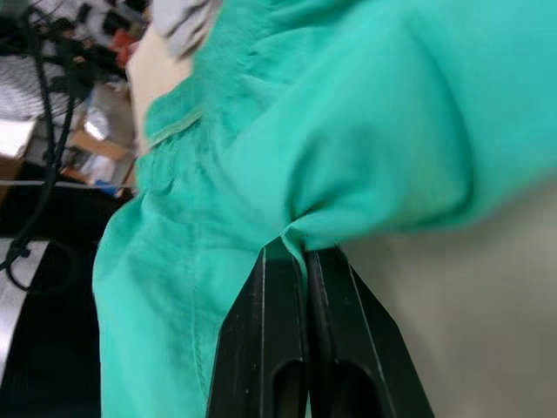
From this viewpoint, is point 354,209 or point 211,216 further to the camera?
point 211,216

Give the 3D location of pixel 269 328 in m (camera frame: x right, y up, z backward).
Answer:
(-0.001, -0.022, -0.060)

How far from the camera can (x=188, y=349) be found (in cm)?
10.3

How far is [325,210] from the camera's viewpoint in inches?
2.98

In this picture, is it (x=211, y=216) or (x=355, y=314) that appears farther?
(x=211, y=216)

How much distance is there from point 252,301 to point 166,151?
0.162 m

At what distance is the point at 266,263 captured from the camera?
0.241 ft

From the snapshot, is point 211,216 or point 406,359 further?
point 211,216

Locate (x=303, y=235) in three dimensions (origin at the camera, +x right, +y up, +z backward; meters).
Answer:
(0.006, -0.007, -0.076)

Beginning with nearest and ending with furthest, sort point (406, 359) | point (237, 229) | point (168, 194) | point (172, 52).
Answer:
point (406, 359), point (237, 229), point (168, 194), point (172, 52)

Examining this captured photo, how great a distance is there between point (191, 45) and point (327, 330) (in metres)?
0.319

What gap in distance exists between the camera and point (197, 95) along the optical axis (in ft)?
0.642

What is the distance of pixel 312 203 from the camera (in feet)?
0.260

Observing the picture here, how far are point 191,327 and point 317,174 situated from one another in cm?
6.5

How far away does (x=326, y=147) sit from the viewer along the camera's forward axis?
0.076m

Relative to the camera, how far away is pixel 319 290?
0.067m

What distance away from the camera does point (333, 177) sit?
7.6cm

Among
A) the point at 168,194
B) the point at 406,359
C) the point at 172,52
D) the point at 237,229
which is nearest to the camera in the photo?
the point at 406,359

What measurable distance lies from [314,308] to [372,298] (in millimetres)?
11

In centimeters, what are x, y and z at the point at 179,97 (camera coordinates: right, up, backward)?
(-6.0, 6.7, -21.1)

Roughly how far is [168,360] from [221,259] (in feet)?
0.120

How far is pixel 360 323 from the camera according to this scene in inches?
2.44
